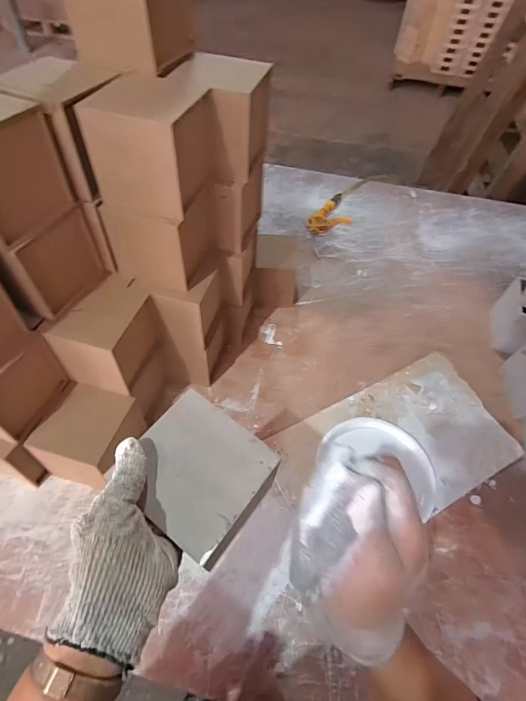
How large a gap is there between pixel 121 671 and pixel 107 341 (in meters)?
0.35

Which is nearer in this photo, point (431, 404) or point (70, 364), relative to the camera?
point (70, 364)

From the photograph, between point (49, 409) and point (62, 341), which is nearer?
point (62, 341)

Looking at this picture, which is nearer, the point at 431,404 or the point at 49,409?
the point at 49,409

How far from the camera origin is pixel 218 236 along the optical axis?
580mm

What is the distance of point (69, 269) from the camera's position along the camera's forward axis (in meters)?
0.50

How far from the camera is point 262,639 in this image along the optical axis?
1.555ft

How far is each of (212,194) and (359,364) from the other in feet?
1.36

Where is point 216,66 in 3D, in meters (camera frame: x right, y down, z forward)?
(-0.060, -0.366, 0.479)

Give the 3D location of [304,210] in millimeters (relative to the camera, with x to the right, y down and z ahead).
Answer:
(118, -393, 1049)

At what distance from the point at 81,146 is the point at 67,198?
6.5 centimetres

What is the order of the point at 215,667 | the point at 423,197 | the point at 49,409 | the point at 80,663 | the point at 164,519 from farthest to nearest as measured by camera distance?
the point at 423,197 > the point at 49,409 > the point at 215,667 > the point at 164,519 > the point at 80,663

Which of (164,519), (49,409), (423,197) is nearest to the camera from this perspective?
(164,519)

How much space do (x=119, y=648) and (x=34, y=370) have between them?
1.227 feet

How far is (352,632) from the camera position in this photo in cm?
24.8

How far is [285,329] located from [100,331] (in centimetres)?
40.4

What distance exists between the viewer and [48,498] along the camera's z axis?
56.4 centimetres

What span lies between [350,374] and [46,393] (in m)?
0.51

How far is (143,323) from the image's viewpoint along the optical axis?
0.55 m

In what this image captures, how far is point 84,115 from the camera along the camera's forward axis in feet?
1.29

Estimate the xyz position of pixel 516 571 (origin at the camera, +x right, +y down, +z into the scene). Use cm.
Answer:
(35.8, 31.3, 52.6)

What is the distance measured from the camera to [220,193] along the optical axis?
0.54 meters

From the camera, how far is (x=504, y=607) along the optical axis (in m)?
0.51
